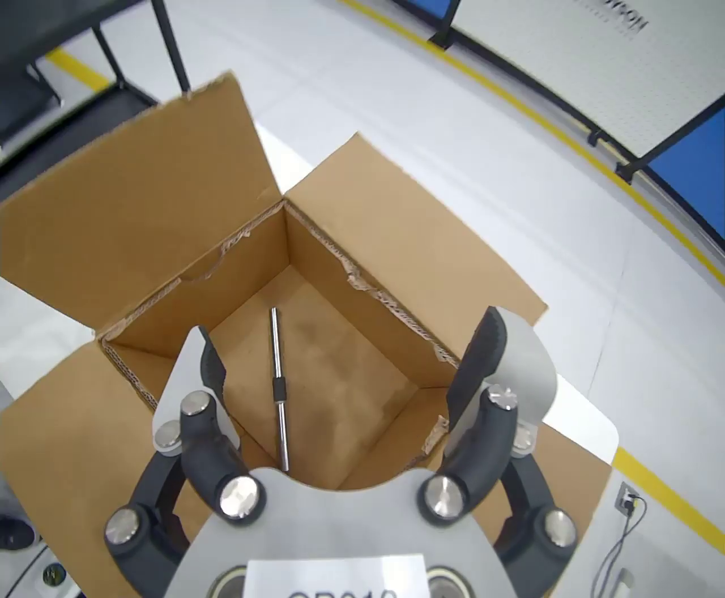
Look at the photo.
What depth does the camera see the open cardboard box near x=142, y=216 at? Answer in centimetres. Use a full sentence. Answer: Relative to the camera, the open cardboard box near x=142, y=216 sits at a depth of 22.7 centimetres.
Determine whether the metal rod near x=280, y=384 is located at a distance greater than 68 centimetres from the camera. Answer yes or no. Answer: No
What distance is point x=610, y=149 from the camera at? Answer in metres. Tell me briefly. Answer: Point x=610, y=149 appears at a camera distance of 1.717 metres.
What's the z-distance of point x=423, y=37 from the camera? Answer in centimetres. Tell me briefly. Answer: The camera sees point x=423, y=37 at a depth of 173.1 centimetres.
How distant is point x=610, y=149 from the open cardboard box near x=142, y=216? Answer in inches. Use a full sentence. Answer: The segment joining the open cardboard box near x=142, y=216 and point x=610, y=149 has a length of 105.1 inches.
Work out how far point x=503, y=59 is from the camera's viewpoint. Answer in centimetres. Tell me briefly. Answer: The distance between the lens and point x=503, y=59 is 163.3 centimetres.
